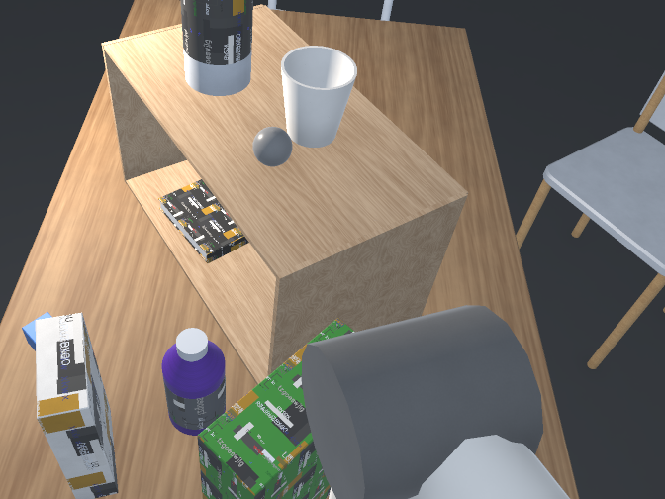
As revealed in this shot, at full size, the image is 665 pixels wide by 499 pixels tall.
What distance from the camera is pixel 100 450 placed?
57.0 cm

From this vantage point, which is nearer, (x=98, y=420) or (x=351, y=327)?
(x=98, y=420)

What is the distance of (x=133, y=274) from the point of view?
0.83 meters

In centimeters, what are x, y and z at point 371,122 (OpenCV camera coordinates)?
(4.3, -14.2, 72.7)

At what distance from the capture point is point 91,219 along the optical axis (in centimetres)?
88.1

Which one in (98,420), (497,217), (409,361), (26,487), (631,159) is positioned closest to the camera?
(409,361)

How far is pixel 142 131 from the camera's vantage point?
887 mm

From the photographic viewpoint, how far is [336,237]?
607 millimetres

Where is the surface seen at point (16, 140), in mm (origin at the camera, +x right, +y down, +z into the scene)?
(-1138, -394, 2288)

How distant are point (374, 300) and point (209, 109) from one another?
277 millimetres

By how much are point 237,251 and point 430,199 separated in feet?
1.03

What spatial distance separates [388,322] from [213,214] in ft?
0.94

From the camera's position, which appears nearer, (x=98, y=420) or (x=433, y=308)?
(x=98, y=420)

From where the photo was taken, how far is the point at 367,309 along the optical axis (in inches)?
28.22

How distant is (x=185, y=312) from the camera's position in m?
0.80

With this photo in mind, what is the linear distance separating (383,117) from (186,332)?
0.32 meters

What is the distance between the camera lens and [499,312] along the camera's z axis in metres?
0.86
